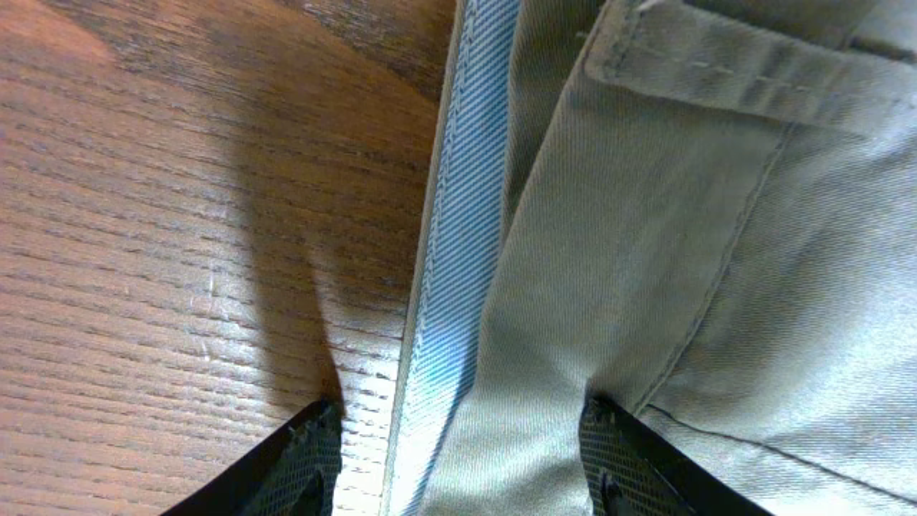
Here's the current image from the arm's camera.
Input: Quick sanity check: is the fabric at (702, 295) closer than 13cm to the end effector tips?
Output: yes
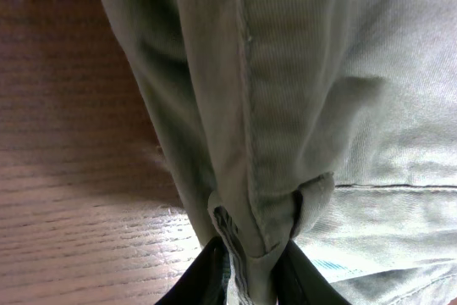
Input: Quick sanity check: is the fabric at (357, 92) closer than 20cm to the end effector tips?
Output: yes
